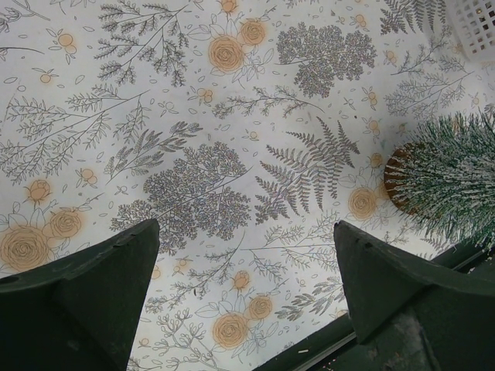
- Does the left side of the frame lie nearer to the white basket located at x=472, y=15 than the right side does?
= no
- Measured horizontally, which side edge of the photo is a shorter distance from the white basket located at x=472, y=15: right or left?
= right
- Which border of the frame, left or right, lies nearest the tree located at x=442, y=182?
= right
